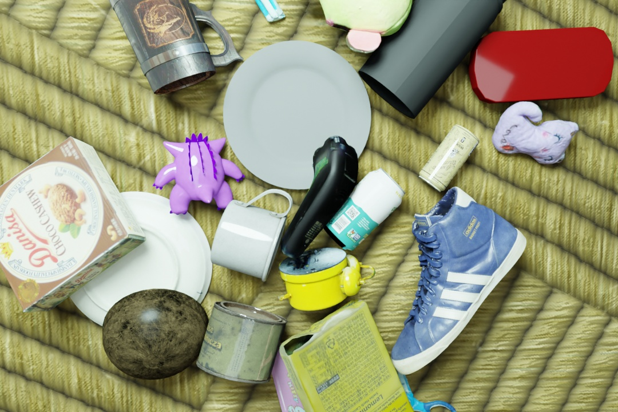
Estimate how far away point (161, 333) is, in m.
0.591
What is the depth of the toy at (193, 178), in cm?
62.0
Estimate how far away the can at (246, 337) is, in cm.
62.8
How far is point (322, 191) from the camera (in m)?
0.591
